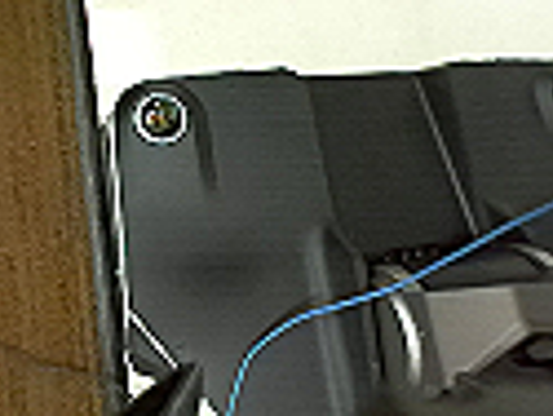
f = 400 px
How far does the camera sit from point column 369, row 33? 0.821 metres.
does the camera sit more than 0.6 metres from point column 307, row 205 Nope.
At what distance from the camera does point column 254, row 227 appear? 0.413 metres.
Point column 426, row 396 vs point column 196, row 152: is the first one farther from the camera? Nope.
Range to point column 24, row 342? 0.615 metres.
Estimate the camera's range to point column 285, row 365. 0.380 metres.
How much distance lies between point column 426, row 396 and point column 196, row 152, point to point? 0.305 metres.
